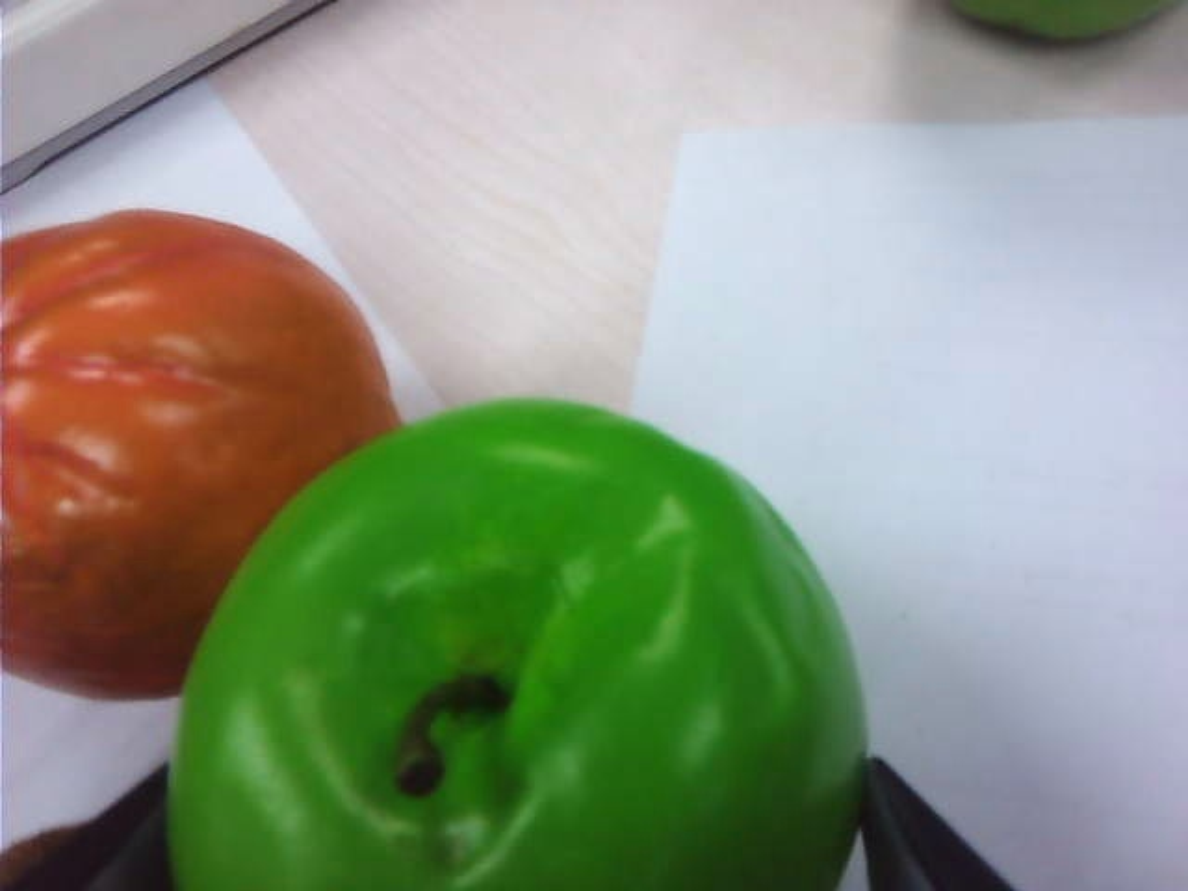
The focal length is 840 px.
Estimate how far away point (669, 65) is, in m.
0.21
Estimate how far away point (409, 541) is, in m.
0.09
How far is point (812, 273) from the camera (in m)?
0.17
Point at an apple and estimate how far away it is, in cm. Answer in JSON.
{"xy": [520, 650], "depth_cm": 8.4}
